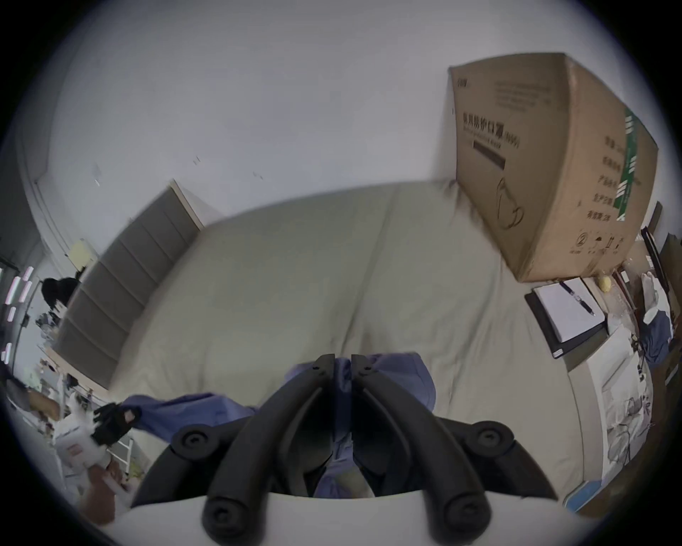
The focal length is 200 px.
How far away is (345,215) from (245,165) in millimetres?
607

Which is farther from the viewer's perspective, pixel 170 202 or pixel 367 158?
pixel 170 202

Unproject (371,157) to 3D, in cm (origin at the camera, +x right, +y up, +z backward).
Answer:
(13.4, 50.0, -77.4)

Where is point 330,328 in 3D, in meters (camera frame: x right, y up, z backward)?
(-0.021, -0.117, -0.416)

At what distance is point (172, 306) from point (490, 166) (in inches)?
48.11

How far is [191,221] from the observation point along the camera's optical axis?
1.047 meters

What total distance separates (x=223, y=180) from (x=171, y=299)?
67.2 cm

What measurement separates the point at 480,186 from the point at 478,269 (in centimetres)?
32.5

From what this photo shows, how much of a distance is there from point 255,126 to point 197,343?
2.922 ft

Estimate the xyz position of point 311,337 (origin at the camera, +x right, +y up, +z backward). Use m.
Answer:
(-0.062, -0.135, -0.412)

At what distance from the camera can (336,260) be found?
0.557 metres

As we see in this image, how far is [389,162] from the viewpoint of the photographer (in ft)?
2.552

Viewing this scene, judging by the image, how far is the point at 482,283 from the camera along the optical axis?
393 mm

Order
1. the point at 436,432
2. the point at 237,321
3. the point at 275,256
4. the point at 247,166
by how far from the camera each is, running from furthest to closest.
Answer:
the point at 247,166 > the point at 275,256 > the point at 237,321 > the point at 436,432

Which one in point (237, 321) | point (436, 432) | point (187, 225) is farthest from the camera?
point (187, 225)

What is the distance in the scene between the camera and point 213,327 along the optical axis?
0.497 metres

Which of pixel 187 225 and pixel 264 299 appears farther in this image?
pixel 187 225

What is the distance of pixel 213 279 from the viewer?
2.168ft

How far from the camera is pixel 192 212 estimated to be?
1.056 metres

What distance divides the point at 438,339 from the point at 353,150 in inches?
30.82

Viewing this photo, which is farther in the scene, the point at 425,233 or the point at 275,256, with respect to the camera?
the point at 275,256

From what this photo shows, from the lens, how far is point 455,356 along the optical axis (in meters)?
0.310

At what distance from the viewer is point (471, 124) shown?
0.454m
